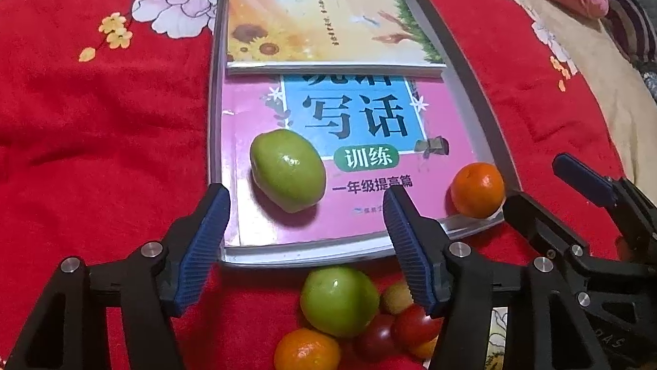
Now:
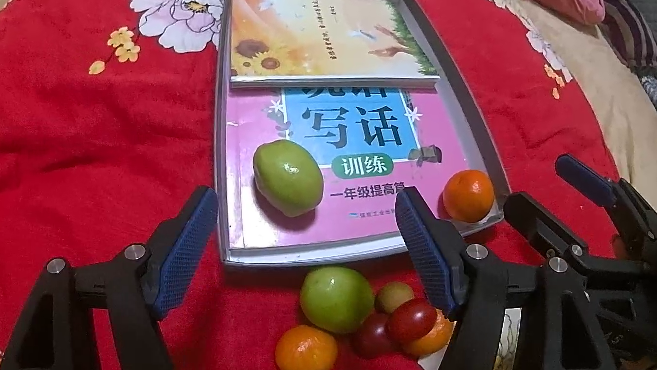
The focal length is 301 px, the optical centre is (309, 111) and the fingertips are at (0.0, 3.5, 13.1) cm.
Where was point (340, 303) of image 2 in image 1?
[343, 306]
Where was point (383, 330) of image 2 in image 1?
[388, 332]
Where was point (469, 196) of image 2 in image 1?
[480, 190]
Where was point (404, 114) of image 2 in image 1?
[409, 104]
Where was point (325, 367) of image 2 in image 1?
out of view
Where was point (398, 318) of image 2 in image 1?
[405, 320]
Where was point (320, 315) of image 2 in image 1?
[322, 318]
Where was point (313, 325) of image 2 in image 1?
[315, 329]
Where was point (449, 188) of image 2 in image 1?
[458, 182]
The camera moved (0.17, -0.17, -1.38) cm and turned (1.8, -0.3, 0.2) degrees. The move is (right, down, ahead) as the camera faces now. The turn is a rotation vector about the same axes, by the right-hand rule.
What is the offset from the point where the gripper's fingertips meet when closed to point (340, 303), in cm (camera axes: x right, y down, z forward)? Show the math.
Same point in image 1: (343, 306)
Lens distortion: noticeable, but triangulation still works here
Corrected for the turn = (343, 306) rotated by (-1.8, 0.3, -0.2) degrees = (346, 320)
Parallax in y = 320 - 303 = 17 px
Pixels from centre = 320 - 111 = 209 px
Depth = (focal length * move down - pixels from centre * move ahead) / parallax = (301 * (-0.17) - 209 * (-1.38)) / 17 = (-51.17 - (-288.42)) / 17 = 237.25 / 17 = 14.0 cm
Right of the camera ~ 1.7 cm
Down from the camera ~ 10.5 cm
Offset = (right, down, depth) - fingertips = (1.7, 10.5, 14.0) - (0.0, 3.5, 13.1) = (1.7, 7.0, 0.9) cm
If I closed now, would that point be between the fingertips? no
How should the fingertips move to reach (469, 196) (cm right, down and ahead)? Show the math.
Same point in image 1: (480, 190)
Lens distortion: too large to triangulate
Depth ~ 19.0 cm
Right of the camera ~ 11.6 cm
Down from the camera ~ 6.1 cm
Offset = (right, down, depth) - fingertips = (11.6, 6.1, 19.0) - (0.0, 3.5, 13.1) = (11.6, 2.6, 5.9) cm
If I closed now, would that point be between the fingertips? no
